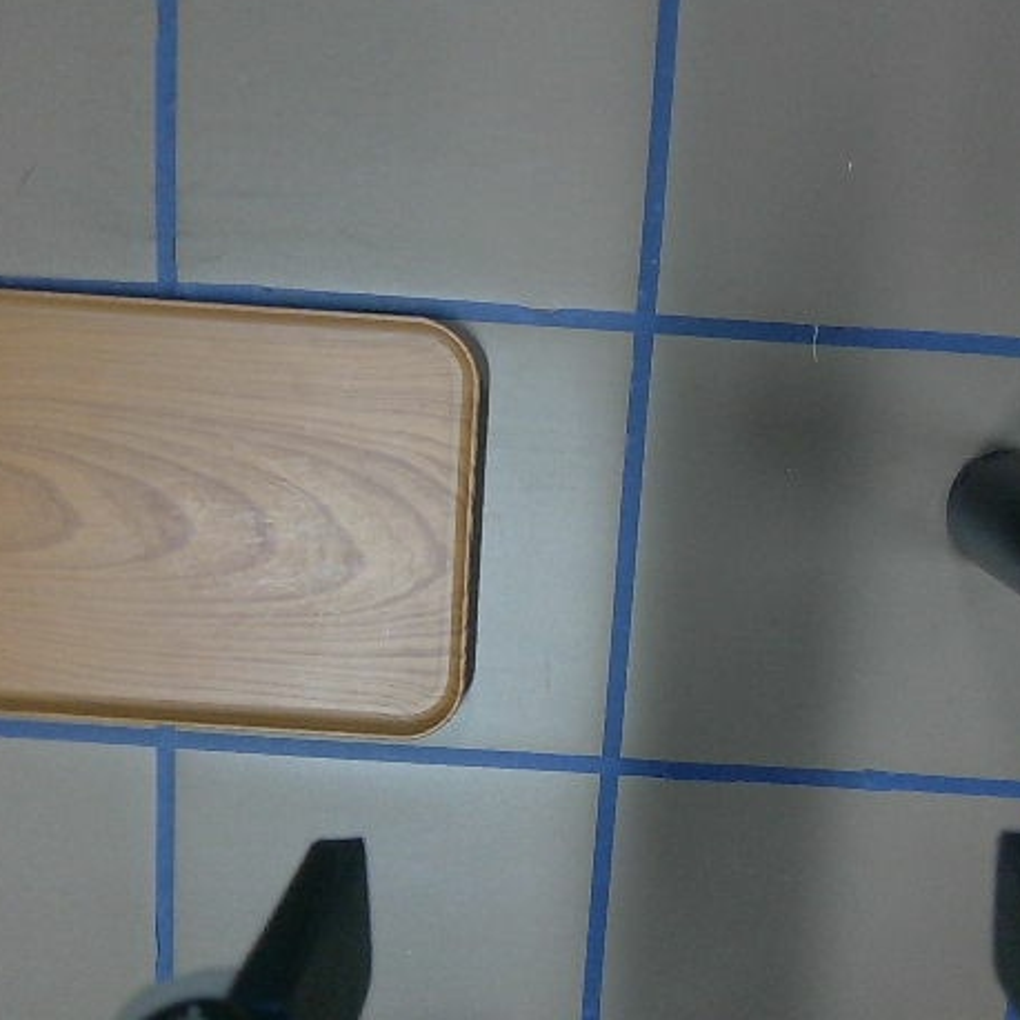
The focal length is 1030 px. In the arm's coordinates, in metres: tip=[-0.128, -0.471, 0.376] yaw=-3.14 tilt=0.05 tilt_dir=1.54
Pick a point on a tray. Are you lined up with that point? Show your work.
Tray: pixel (167, 510)
Going straight down, the gripper lands at: (620, 489)
Offset right in the image ≈ -0.235 m
Offset up in the image ≈ -0.008 m
Image right, in the arm's axes = (cos(yaw), sin(yaw)) = (cos(-3.14), sin(-3.14)) = (-1.000, -0.002)
Image up, in the arm's axes = (-sin(yaw), cos(yaw)) = (0.002, -1.000)
Move = offset right × image right + offset up × image up = -0.235 × (-1.000, -0.002) + (-0.008) × (0.002, -1.000) = (0.235, 0.008) m
Goal = tip + move = (-0.128, -0.471) + (0.235, 0.008) = (0.107, -0.463) m
Distance to move = √(0.235² + 0.008²) = 0.235 m
Lined up (within 0.02 m)? 0.235 ≥ 0.02, so no
